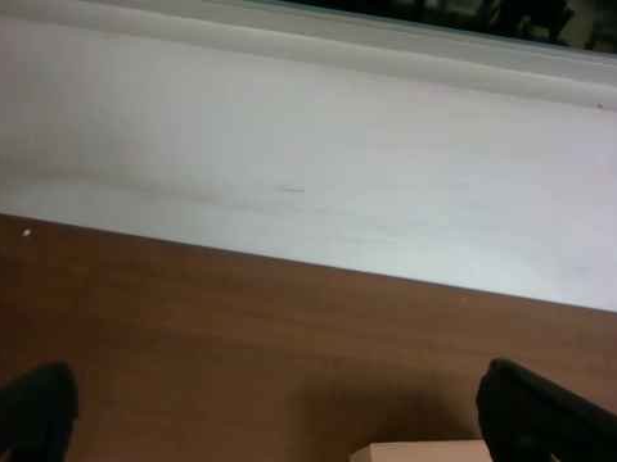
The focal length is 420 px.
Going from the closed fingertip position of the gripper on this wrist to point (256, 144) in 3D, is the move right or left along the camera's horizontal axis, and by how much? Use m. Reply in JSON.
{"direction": "left", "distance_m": 0.058}

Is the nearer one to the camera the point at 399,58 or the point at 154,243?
the point at 399,58

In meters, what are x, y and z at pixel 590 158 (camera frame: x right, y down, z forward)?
(0.312, -0.080, 0.476)

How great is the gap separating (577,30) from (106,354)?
0.691m

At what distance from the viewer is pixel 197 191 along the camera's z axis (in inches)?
23.06

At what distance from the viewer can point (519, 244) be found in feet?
2.004

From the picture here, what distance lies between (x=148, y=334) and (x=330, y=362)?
0.268m

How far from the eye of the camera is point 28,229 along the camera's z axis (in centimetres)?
67.0

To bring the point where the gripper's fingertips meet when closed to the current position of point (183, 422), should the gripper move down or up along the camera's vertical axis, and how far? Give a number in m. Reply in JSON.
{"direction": "down", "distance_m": 0.215}

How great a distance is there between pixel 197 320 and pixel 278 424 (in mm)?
189

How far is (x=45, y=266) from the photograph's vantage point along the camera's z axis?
63.3 cm

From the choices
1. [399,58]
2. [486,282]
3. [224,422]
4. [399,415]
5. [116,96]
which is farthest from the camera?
[486,282]

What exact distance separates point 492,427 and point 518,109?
42.1 centimetres

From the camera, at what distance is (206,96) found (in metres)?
0.456

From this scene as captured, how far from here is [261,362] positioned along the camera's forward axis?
0.592 meters

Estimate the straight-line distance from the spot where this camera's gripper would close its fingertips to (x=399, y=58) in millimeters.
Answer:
382

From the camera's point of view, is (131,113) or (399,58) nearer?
(399,58)

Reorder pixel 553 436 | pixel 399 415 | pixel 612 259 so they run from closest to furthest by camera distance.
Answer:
1. pixel 553 436
2. pixel 399 415
3. pixel 612 259

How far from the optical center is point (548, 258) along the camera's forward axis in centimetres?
62.9

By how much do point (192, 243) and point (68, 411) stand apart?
0.622m

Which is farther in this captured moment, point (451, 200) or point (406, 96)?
point (451, 200)

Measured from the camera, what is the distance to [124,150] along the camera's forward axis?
53.6 centimetres

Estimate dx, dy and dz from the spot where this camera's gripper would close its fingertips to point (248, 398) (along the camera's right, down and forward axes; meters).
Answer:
(-0.075, 0.193, 0.464)

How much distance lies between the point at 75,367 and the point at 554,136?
65.6 centimetres

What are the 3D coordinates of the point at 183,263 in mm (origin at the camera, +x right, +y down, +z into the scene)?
(-205, 53, 670)

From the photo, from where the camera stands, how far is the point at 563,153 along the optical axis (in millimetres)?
474

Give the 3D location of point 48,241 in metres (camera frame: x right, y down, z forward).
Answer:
(-0.428, 0.018, 0.660)
